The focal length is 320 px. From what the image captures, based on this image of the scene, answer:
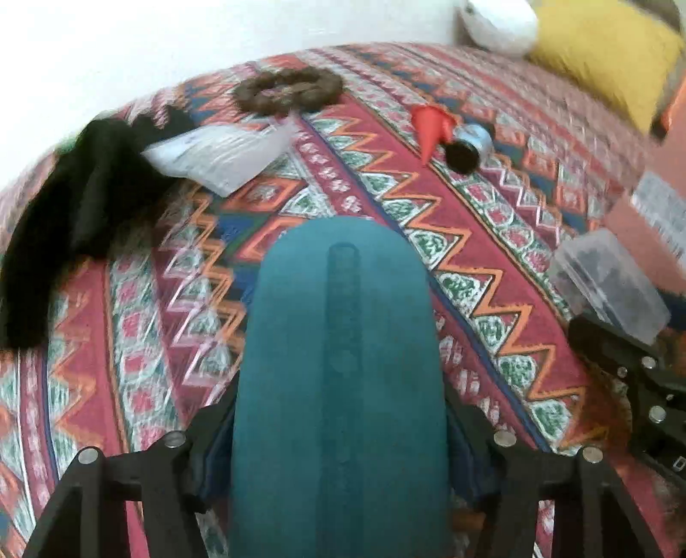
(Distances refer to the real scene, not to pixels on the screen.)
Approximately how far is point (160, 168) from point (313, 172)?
0.308ft

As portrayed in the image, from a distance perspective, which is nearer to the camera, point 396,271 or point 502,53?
point 396,271

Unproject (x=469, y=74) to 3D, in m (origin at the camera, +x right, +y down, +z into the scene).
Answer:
(0.156, -0.270, 0.320)

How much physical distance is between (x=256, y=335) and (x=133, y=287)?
0.349 ft

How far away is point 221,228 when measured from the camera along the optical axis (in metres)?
0.164

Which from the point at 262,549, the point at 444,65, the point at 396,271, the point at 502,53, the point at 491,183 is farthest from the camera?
the point at 502,53

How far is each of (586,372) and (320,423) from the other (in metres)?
0.136

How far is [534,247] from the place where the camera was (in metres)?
0.164

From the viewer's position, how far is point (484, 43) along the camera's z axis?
1.461ft

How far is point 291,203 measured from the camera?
0.174 meters

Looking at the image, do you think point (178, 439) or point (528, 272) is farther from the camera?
point (528, 272)

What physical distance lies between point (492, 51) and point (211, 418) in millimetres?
705

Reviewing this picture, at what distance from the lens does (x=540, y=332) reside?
0.135 metres

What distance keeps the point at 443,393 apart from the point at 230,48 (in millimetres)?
517

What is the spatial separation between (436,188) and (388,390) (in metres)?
0.146

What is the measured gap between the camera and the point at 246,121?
22.6cm

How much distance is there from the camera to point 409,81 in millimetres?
285

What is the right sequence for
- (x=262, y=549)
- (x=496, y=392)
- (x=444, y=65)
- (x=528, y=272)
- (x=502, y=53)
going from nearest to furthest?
(x=262, y=549)
(x=496, y=392)
(x=528, y=272)
(x=444, y=65)
(x=502, y=53)

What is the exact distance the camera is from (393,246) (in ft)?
0.328

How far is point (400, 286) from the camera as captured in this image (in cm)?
9.3

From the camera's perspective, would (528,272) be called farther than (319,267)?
Yes

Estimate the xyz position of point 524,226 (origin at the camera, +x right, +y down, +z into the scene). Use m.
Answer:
(0.109, -0.037, 0.172)

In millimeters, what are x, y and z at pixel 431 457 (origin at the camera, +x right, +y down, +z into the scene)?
(20, 41, 67)
